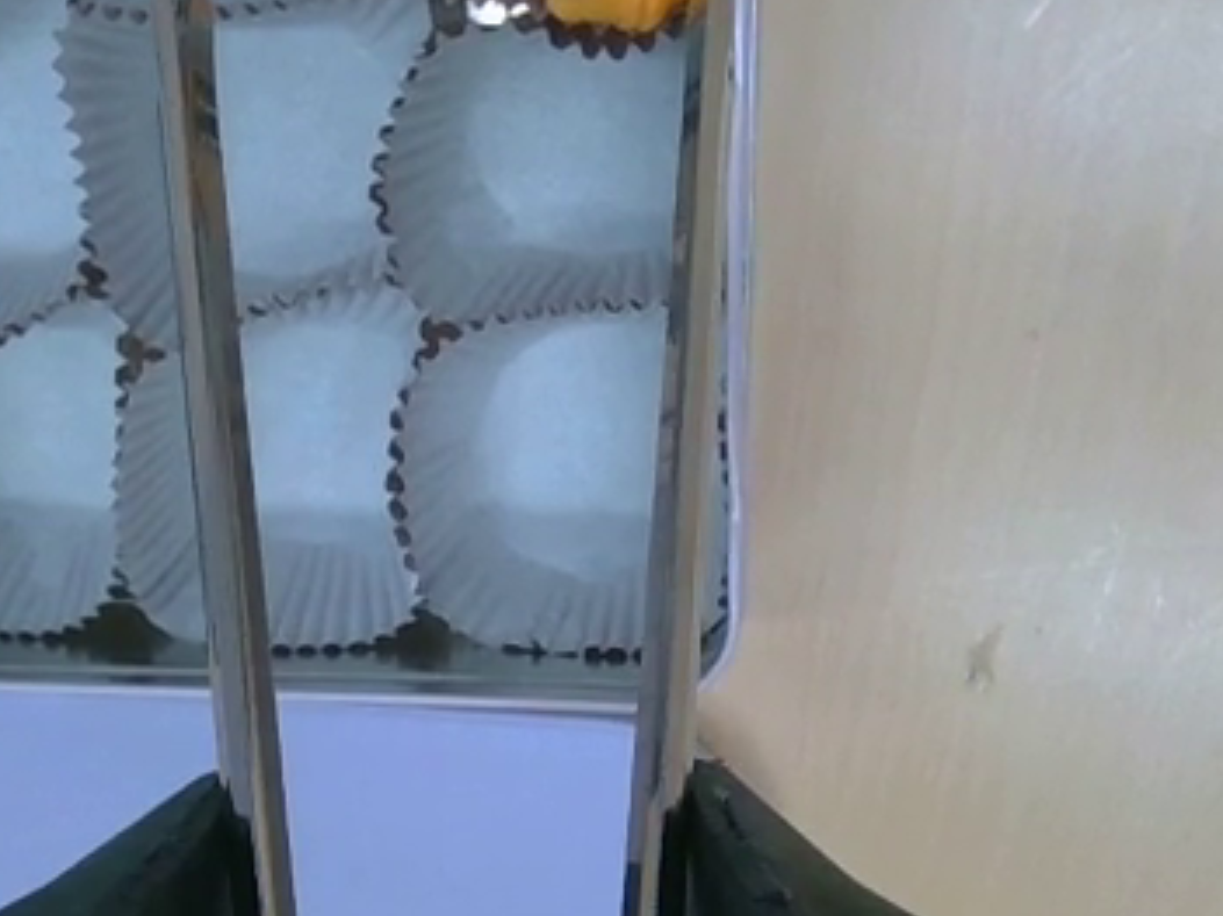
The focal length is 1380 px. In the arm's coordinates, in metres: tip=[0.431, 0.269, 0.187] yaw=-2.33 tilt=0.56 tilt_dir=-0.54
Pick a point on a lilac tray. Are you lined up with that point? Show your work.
Lilac tray: at (454, 834)
Going straight down, the gripper lands at: (576, 499)
Offset right in the picture: about -0.031 m
Offset up in the picture: about -0.090 m
Picture right, in the arm's axes = (cos(yaw), sin(yaw)) = (cos(-2.33), sin(-2.33)) = (-0.688, -0.725)
Picture up, in the arm's axes = (-sin(yaw), cos(yaw)) = (0.725, -0.688)
Move = offset right * picture right + offset up * picture up = -0.031 * (-0.688, -0.725) + (-0.090) * (0.725, -0.688) = (-0.044, 0.084) m
Target = tip + move = (0.431, 0.269) + (-0.044, 0.084) = (0.387, 0.353) m
Distance to move = sqrt((-0.044)^2 + 0.084^2) = 0.095 m
Lined up (within 0.02 m)? 0.095 >= 0.02, so no
